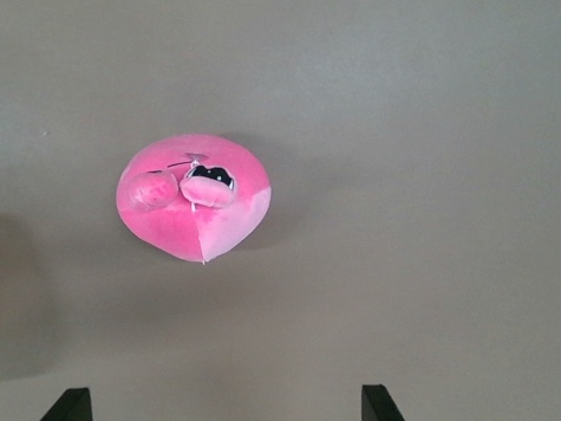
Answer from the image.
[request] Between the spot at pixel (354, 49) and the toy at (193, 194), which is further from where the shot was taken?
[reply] spot at pixel (354, 49)
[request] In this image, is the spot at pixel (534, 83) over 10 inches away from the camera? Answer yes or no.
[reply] Yes
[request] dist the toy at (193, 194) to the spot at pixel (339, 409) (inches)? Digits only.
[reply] 17.1
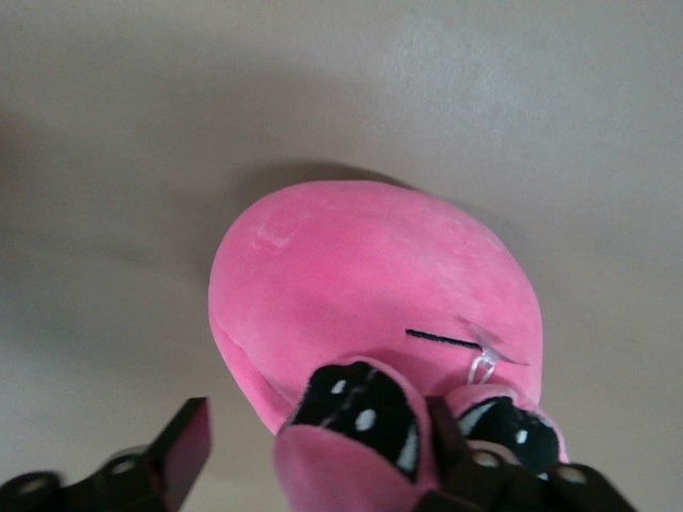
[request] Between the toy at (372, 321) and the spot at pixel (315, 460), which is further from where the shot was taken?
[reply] toy at (372, 321)
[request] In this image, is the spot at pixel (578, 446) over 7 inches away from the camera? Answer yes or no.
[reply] Yes
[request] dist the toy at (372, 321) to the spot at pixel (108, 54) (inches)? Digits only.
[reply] 8.4
